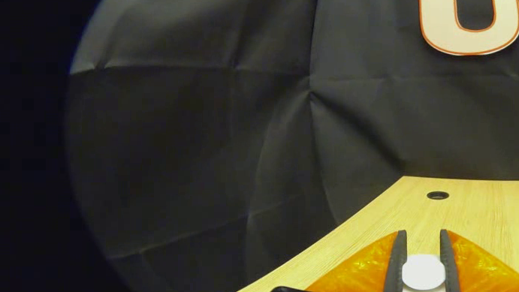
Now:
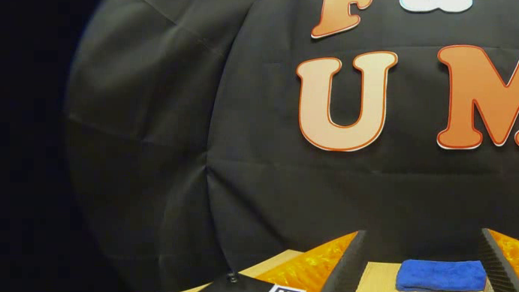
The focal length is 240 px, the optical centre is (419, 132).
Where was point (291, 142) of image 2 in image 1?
[412, 54]
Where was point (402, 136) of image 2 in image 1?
out of view
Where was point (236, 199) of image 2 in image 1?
[347, 123]
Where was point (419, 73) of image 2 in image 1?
out of view
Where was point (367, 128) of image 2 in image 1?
[504, 30]
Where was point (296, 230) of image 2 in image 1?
[417, 149]
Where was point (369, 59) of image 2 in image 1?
out of view
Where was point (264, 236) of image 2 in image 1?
[377, 164]
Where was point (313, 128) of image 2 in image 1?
[440, 35]
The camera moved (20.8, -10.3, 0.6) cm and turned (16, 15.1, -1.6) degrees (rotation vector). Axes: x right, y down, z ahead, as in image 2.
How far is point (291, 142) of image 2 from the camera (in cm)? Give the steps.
Match in image 1: (412, 54)
Lens distortion: too large to triangulate
Depth: about 65.2 cm
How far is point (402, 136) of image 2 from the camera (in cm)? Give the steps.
Match in image 1: out of view, so can't triangulate
Depth: about 63.7 cm
